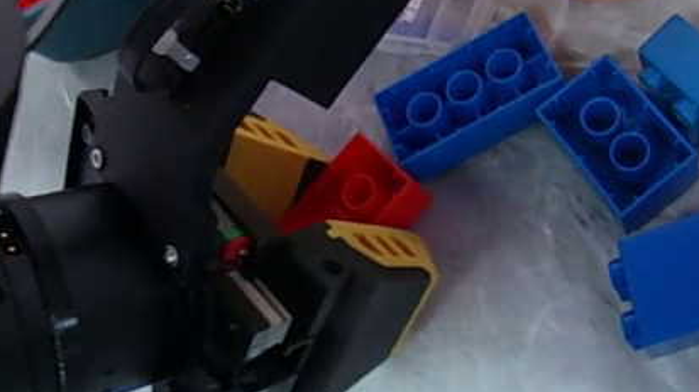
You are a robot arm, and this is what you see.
Someone directly behind the camera, looking where it looks, wants to face the blue brick at pixel 481,92. Should they turn right or left? right
To bring the blue brick at pixel 481,92 to the middle of the view, should the image content be dragged right or left? left
